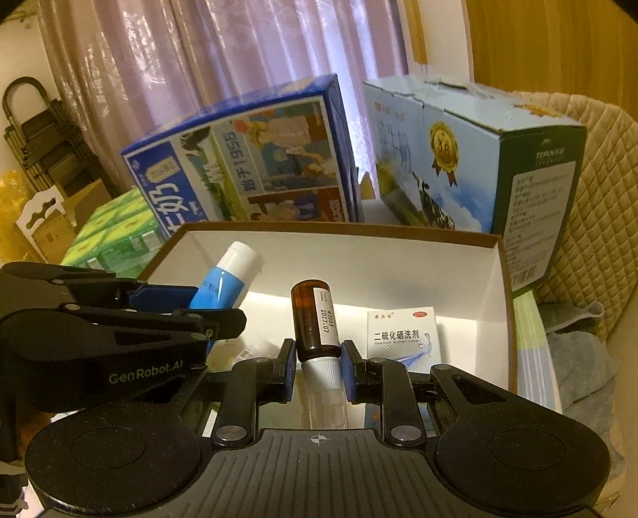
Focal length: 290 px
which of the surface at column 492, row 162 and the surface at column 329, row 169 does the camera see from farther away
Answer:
surface at column 329, row 169
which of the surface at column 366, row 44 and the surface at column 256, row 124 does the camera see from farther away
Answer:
surface at column 366, row 44
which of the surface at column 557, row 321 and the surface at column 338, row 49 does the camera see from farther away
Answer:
surface at column 338, row 49
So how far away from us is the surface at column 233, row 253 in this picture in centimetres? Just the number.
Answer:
19.4
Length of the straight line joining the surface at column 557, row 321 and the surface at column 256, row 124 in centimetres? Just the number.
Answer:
57.9
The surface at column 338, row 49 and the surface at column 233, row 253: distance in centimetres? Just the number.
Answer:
111.1
